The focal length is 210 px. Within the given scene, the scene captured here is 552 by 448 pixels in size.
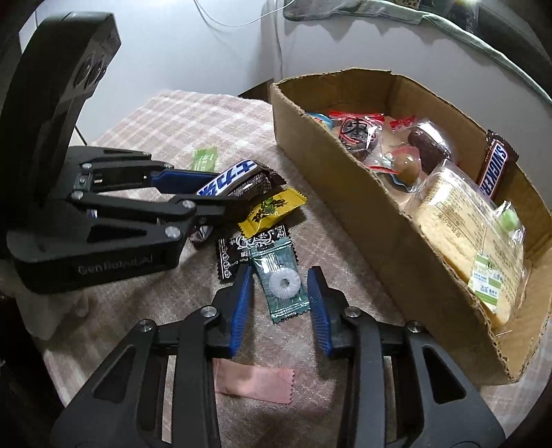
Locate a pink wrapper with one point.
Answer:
(255, 383)

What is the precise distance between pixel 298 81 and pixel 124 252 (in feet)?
0.584

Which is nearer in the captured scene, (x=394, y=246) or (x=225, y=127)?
(x=394, y=246)

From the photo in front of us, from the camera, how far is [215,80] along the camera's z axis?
0.472 meters

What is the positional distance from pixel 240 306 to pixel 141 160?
122mm

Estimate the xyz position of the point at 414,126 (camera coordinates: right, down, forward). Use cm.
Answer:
(13.5, -8.9, 16.2)

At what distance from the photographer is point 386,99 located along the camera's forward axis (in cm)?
20.6

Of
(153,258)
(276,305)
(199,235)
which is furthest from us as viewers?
(199,235)

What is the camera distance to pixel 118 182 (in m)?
0.115

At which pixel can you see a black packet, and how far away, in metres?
(238, 248), 0.133 metres

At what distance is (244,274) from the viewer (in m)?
0.112

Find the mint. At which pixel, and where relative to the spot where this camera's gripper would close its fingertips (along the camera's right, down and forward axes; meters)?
[285, 284], offset (0.004, 0.002, -0.009)

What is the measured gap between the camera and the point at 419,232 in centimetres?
6.8

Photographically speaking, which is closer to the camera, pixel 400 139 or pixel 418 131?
pixel 418 131

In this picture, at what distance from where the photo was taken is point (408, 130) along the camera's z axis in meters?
0.167

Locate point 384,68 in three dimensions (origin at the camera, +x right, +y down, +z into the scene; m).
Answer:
(0.286, -0.399, 0.408)

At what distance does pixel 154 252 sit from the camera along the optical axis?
75 millimetres

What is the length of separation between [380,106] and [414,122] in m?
0.062

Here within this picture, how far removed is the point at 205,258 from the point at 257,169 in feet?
0.238

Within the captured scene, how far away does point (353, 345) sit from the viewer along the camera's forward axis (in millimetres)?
63
